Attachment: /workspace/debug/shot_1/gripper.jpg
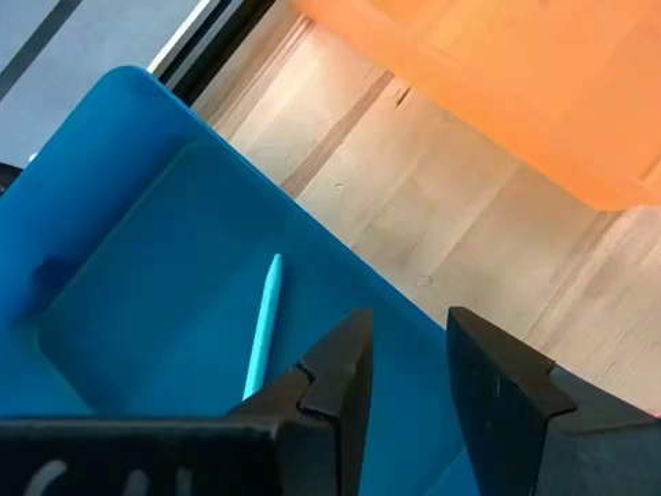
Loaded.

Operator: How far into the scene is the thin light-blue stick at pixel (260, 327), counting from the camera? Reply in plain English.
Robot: Estimated at 247 mm.
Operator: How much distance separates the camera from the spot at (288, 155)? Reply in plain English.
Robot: It's 269 mm away.
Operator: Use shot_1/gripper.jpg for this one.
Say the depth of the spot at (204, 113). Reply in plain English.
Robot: I'd say 288 mm.
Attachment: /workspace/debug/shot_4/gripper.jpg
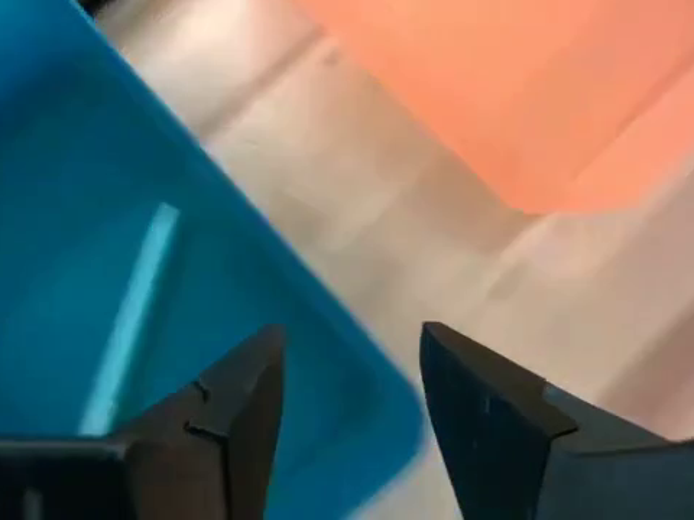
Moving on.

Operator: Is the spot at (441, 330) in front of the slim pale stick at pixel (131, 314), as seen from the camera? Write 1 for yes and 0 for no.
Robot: 1
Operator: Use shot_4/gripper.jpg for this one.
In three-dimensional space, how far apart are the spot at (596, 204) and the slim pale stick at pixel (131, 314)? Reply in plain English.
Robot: Just about 237 mm.
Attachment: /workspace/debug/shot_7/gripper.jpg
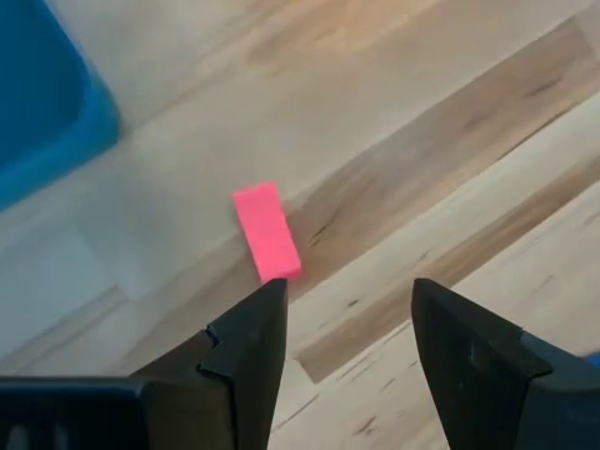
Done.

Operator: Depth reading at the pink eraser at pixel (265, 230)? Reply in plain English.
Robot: 199 mm or so.
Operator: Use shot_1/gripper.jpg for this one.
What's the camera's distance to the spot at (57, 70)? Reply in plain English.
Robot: 1524 mm, roughly.
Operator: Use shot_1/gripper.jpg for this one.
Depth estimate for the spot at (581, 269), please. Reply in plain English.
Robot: About 214 mm.
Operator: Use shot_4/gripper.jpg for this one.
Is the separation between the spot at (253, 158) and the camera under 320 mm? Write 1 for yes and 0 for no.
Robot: 1
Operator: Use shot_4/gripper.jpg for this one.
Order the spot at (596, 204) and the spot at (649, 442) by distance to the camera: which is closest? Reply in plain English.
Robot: The spot at (649, 442), it seems.
